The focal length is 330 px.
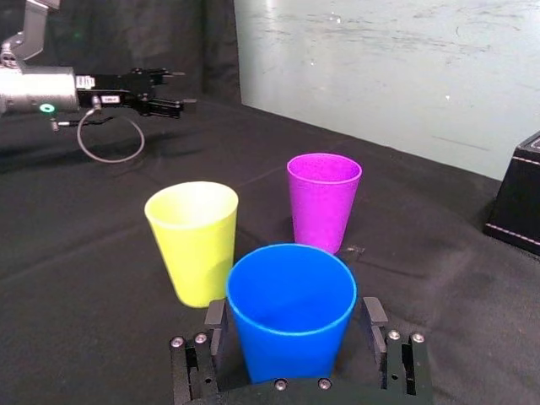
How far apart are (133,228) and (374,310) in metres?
0.272

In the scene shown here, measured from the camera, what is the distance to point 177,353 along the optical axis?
14.9cm

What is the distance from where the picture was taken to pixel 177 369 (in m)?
0.143

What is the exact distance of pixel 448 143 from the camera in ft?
2.407

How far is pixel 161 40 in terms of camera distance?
2.798 feet

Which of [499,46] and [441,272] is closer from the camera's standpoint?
[441,272]

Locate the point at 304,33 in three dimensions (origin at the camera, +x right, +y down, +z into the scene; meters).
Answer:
(0.088, -0.497, 0.940)

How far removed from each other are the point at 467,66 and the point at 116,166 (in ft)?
2.232

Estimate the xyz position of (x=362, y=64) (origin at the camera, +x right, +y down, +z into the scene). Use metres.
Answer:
(0.224, -0.361, 0.832)

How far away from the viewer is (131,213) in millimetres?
374

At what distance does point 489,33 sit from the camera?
2.011 feet

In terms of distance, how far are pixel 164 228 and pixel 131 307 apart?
91 millimetres

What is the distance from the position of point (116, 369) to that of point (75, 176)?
13.14 inches

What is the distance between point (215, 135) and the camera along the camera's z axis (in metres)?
0.609

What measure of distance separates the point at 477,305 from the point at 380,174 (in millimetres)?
244

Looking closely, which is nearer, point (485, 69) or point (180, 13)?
point (485, 69)

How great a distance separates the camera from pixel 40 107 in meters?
0.404

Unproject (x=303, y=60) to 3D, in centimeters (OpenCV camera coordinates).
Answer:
(8.8, -43.4, 97.4)

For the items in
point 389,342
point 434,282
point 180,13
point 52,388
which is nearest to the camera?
point 389,342

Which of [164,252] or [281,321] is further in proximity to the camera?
[164,252]

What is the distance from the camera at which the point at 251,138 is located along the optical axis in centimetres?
59.6

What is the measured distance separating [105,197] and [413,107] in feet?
2.231

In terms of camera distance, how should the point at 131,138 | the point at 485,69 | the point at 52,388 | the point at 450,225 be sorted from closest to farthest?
the point at 52,388 → the point at 450,225 → the point at 131,138 → the point at 485,69
